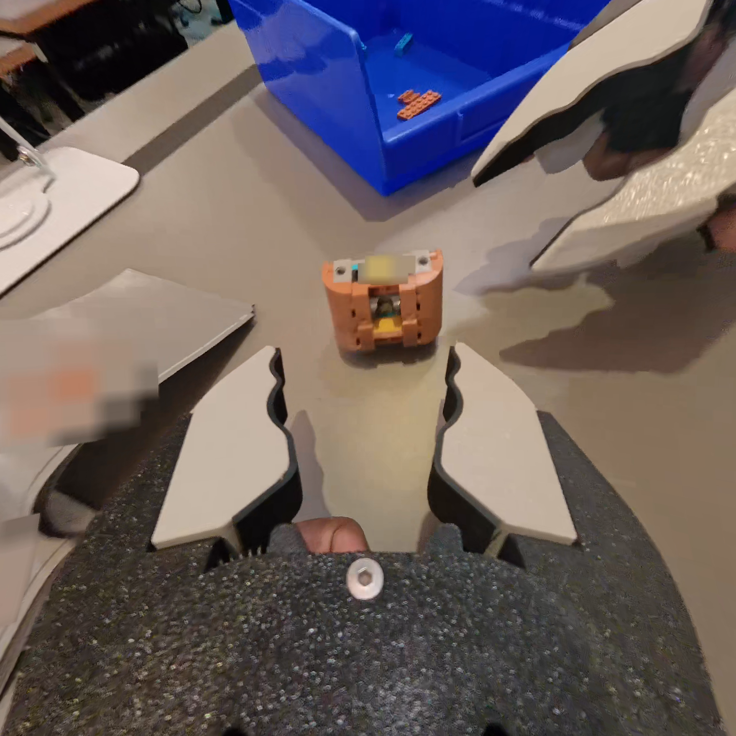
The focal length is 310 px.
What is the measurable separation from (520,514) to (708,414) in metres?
0.171

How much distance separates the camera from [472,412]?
89mm

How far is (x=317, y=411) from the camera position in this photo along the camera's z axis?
0.183 metres

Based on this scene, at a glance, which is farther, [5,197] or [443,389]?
[5,197]

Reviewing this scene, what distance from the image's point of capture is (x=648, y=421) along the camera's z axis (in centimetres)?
15.9

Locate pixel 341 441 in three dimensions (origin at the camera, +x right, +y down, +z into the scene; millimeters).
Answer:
(-15, 41, 174)

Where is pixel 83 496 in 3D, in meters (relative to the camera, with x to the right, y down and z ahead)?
(-0.162, 0.073, 0.176)

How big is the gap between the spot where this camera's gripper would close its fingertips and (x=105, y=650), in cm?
11.7

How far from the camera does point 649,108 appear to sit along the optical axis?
14.0 cm

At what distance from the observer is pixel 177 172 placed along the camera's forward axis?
314 millimetres

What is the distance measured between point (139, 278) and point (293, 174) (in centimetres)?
16.3

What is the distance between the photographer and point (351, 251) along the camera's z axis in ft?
0.779

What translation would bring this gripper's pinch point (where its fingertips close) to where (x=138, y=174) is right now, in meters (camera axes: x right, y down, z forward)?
(-0.232, -0.186, 0.169)

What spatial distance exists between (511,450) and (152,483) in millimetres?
85

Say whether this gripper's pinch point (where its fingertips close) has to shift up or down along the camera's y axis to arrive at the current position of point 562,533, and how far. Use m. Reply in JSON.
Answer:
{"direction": "down", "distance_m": 0.041}

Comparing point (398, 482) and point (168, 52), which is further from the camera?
point (168, 52)

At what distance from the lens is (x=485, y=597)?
0.047 m

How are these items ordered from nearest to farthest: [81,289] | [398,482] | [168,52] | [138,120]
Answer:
[398,482], [81,289], [138,120], [168,52]

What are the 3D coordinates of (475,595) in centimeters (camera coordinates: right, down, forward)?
(1.7, 3.5, 4.8)

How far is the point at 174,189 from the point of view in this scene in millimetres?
302

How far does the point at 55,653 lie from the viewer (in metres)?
0.045

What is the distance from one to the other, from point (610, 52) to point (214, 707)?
217 millimetres

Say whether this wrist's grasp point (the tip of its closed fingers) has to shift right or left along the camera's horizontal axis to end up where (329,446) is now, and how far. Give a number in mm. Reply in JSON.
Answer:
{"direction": "left", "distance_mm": 21}

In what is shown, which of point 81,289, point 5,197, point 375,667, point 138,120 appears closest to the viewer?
point 375,667

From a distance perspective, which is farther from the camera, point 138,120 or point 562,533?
point 138,120

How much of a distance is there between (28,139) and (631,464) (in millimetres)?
1859

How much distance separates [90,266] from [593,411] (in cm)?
38.9
